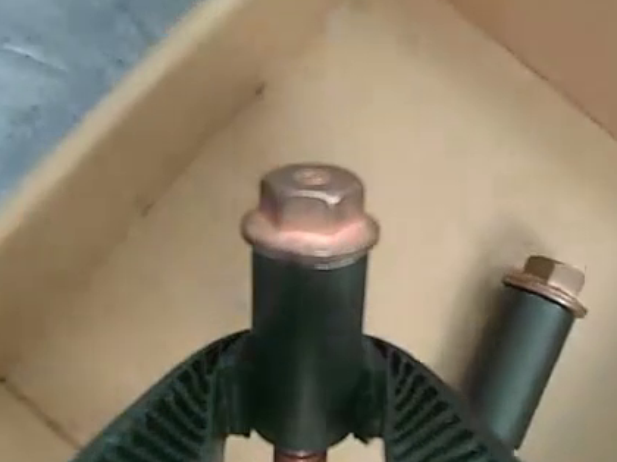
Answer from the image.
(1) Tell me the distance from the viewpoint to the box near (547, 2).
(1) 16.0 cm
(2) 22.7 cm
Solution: 1
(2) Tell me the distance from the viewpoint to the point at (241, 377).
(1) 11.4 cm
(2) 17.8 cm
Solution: 1
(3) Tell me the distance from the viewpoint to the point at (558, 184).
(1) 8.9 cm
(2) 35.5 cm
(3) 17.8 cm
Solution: 3
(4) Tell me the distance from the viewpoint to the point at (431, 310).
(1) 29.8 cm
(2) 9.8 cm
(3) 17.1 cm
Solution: 3
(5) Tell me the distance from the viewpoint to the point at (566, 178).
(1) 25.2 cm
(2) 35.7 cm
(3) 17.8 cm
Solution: 3
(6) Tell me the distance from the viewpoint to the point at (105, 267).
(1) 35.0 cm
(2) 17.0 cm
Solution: 2
